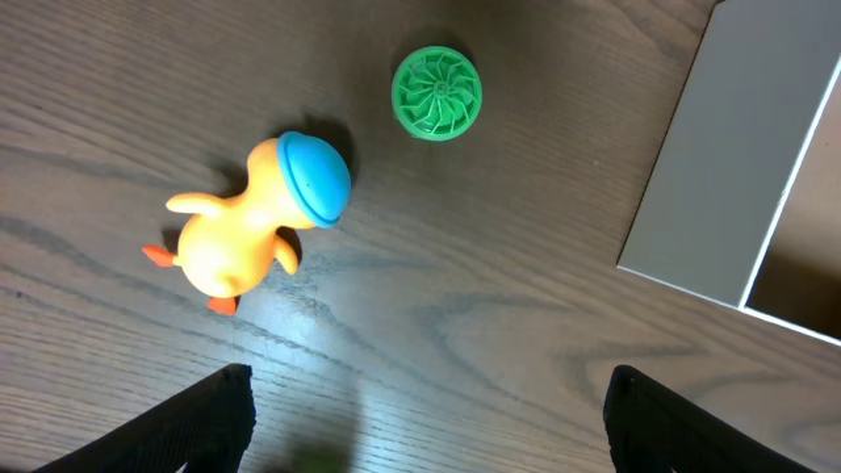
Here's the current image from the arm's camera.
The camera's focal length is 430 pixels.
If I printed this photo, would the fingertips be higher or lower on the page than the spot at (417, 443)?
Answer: The fingertips are higher in the photo.
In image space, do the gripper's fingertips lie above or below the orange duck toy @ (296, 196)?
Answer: In the image, the gripper's fingertips are below the orange duck toy @ (296, 196).
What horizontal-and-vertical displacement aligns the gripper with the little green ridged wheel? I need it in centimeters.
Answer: Roughly 0.8 cm to the right and 4.4 cm up.
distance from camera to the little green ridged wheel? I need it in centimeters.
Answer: 23.5 cm.
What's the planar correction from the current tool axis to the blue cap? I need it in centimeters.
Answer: That's 5.3 cm to the left and 0.6 cm up.
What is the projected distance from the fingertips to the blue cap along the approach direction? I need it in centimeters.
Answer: About 13.6 cm.
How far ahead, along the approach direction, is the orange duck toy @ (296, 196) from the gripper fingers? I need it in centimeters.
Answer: Estimated 12.7 cm.
